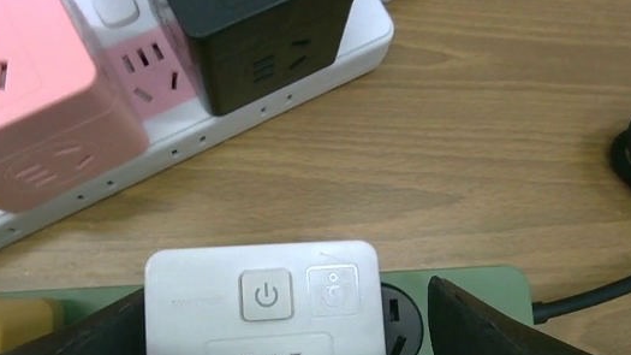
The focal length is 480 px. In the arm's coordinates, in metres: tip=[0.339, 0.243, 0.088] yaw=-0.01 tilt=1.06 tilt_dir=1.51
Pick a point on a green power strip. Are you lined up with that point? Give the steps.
Green power strip: pixel (501, 288)
Where the gripper would land if it went straight down: (296, 293)
Gap right in the picture ≈ 0.088 m
Gap up in the picture ≈ 0.004 m
Picture right, in the arm's axes = (cos(yaw), sin(yaw)) = (cos(-0.01), sin(-0.01)) = (1.000, -0.010)
Picture up, in the arm's axes = (-sin(yaw), cos(yaw)) = (0.010, 1.000)
Move = gap right × picture right + gap up × picture up = 0.088 × (1.000, -0.010) + 0.004 × (0.010, 1.000) = (0.088, 0.003) m
New position = tip + move = (0.339, 0.243) + (0.088, 0.003) = (0.427, 0.246) m
Distance to move = √(0.088² + 0.003²) = 0.088 m
Lined up (within 0.02 m)? 0.088 ≥ 0.02, so no
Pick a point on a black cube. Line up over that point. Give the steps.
Black cube: pixel (259, 9)
Where the gripper would land if it went straight down: (296, 293)
Gap right in the picture ≈ -0.013 m
Gap up in the picture ≈ 0.078 m
Picture right, in the arm's axes = (cos(yaw), sin(yaw)) = (cos(-0.01), sin(-0.01)) = (1.000, -0.010)
Picture up, in the arm's axes = (-sin(yaw), cos(yaw)) = (0.010, 1.000)
Move = gap right × picture right + gap up × picture up = -0.013 × (1.000, -0.010) + 0.078 × (0.010, 1.000) = (-0.012, 0.078) m
New position = tip + move = (0.339, 0.243) + (-0.012, 0.078) = (0.327, 0.321) m
Distance to move = √((-0.012)² + 0.078²) = 0.079 m
Lined up to begin with (within 0.02 m)? 0.079 ≥ 0.02, so no
